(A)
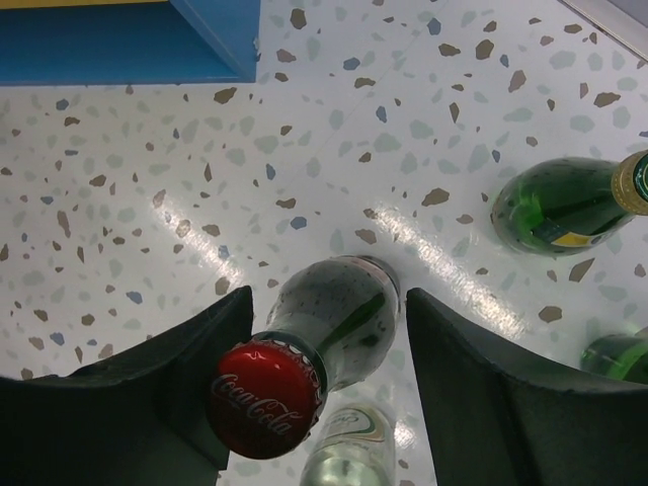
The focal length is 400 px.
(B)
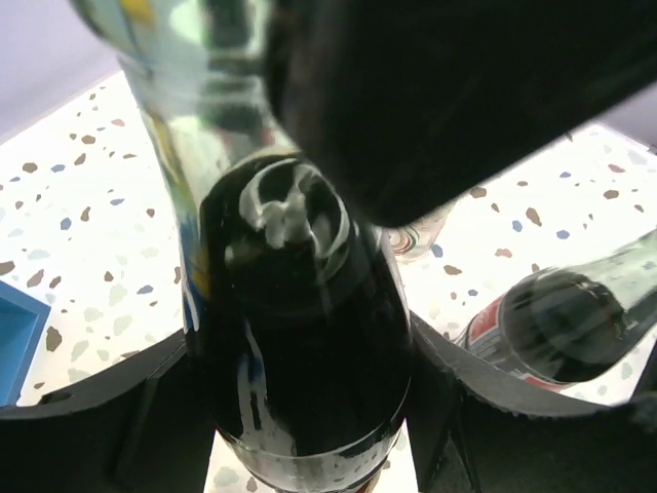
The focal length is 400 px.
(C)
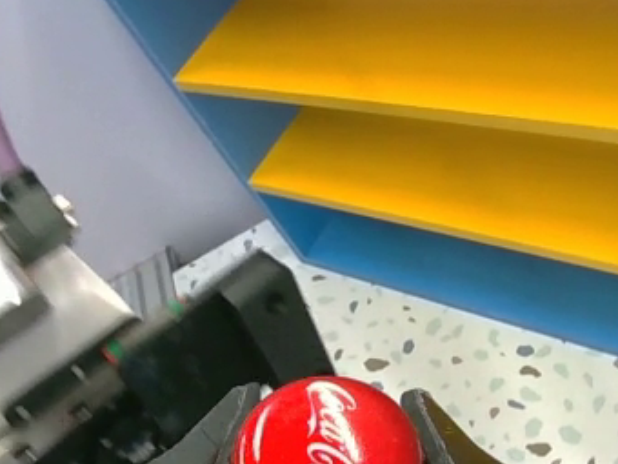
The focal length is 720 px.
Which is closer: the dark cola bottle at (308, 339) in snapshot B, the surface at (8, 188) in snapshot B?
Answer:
Closer: the dark cola bottle at (308, 339) in snapshot B
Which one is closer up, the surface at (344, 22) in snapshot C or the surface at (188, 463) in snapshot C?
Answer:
Looks like the surface at (188, 463) in snapshot C.
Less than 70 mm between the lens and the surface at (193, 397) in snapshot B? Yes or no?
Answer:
No.
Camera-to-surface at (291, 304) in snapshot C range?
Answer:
It's roughly 225 mm from the lens.
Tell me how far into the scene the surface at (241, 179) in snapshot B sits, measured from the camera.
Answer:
Somewhere near 67 mm.
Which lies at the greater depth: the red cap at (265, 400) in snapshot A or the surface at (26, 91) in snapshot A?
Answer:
The farther one is the surface at (26, 91) in snapshot A.
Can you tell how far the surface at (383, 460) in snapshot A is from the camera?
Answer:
Roughly 273 mm.
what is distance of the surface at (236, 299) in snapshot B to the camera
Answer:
77 mm, roughly.
